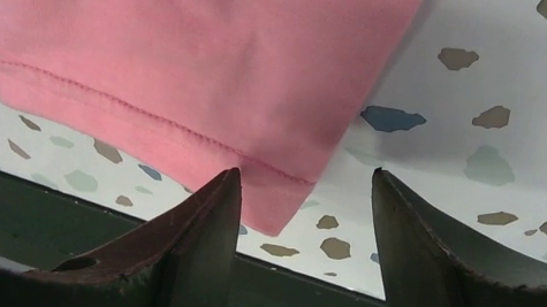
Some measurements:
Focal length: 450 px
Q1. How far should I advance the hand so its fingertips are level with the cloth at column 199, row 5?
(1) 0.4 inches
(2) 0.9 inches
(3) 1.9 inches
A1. (2)

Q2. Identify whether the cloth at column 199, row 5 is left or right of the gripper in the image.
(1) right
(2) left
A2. (2)

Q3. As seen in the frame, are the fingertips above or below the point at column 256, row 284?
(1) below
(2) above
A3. (2)

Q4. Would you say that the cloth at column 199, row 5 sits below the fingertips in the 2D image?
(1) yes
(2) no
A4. (2)

